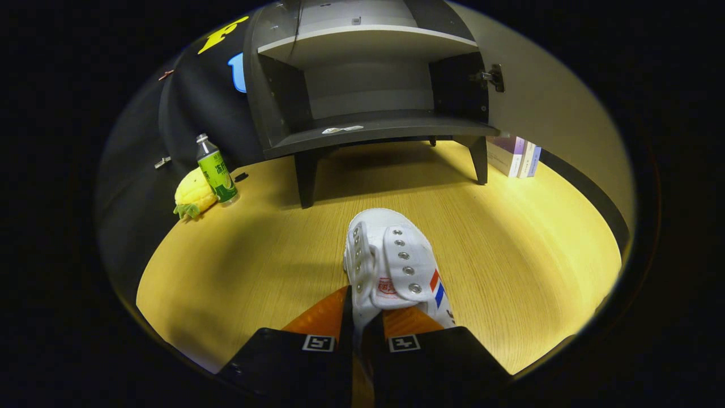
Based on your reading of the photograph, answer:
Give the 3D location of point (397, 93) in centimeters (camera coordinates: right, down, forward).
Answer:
(8.5, -37.3, 41.0)

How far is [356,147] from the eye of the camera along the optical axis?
52.1 centimetres

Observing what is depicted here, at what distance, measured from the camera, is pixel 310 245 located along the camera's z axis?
0.225 metres

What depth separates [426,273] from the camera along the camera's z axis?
113 millimetres

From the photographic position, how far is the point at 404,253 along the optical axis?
0.123 meters

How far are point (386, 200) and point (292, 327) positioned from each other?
23.7 cm

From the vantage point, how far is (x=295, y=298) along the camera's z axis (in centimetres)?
16.3

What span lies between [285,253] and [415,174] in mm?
274

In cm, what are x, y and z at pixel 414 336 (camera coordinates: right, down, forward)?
(2.3, 6.8, 6.7)

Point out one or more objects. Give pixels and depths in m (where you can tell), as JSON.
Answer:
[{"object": "green bottle", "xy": [216, 170], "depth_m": 0.307}, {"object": "yellow pineapple toy", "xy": [193, 195]}, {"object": "wooden floor", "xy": [510, 249], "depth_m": 0.171}, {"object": "shoe", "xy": [391, 266], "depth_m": 0.115}]

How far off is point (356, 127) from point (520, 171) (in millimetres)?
347

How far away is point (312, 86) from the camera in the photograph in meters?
0.380

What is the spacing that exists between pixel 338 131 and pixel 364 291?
0.727 feet

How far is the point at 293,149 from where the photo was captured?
22.4 cm

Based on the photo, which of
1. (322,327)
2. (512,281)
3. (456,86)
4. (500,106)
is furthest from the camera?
(456,86)

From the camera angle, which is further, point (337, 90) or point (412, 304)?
point (337, 90)

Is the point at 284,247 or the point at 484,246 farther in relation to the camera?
the point at 284,247

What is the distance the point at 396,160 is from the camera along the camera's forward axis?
40.6 cm
